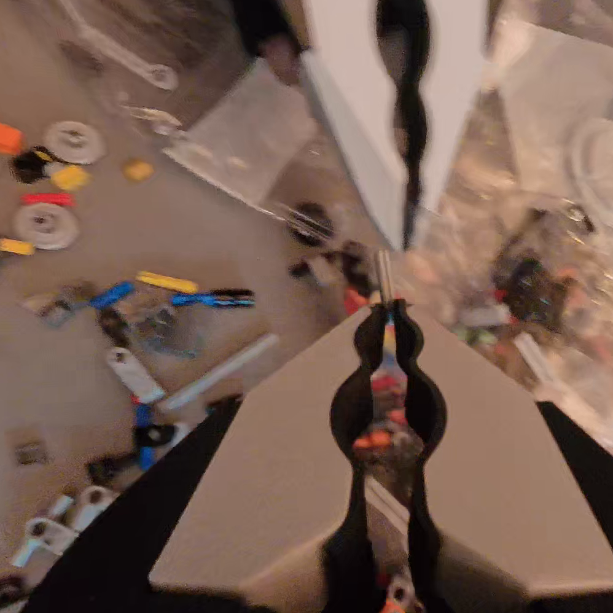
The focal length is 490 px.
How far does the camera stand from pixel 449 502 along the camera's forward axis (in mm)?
69

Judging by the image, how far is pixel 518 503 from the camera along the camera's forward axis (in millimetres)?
67

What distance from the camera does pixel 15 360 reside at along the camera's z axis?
19.7 cm

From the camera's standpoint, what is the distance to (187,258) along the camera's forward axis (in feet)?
0.74

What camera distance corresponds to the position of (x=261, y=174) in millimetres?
236

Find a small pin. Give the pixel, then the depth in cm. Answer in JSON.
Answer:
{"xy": [383, 278], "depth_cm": 15.0}

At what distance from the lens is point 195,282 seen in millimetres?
224

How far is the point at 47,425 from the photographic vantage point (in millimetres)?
192

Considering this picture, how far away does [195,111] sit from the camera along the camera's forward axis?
24.7cm
